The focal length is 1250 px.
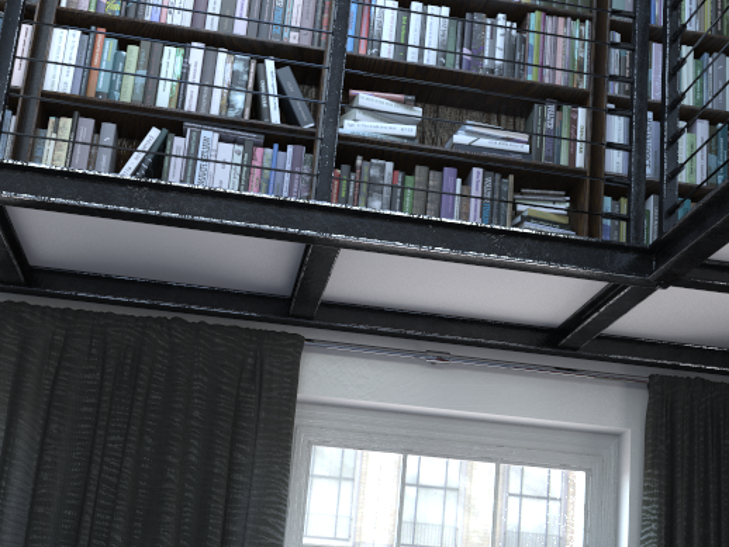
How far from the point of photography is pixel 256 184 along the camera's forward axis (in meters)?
3.96

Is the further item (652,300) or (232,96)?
(232,96)

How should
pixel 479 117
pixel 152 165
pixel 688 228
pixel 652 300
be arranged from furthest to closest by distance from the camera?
pixel 479 117, pixel 152 165, pixel 652 300, pixel 688 228

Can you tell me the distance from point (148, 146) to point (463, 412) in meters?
1.32

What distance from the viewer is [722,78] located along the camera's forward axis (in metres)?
4.27

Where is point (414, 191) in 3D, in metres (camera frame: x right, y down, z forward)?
(0.16, -0.26, 4.01)

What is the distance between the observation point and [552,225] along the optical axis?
13.3ft

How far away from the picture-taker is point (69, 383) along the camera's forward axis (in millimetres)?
3841

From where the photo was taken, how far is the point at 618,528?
4.15 metres

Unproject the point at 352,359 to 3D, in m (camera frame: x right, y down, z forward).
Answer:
(-0.04, 0.28, 4.09)

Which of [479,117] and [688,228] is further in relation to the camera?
[479,117]

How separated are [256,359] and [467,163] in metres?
0.94

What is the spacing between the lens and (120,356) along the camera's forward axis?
390 cm

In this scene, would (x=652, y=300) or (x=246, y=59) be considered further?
(x=246, y=59)

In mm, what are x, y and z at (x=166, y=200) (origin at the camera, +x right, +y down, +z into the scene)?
(-494, -184, 3193)

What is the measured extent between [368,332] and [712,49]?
5.27 feet

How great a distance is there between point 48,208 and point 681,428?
214 centimetres

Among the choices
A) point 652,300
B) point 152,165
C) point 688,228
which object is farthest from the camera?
point 152,165

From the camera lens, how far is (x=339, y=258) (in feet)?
11.8

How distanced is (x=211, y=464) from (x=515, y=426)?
1063mm

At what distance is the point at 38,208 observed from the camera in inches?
125

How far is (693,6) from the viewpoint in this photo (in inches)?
171

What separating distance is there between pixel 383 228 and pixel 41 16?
1502 millimetres
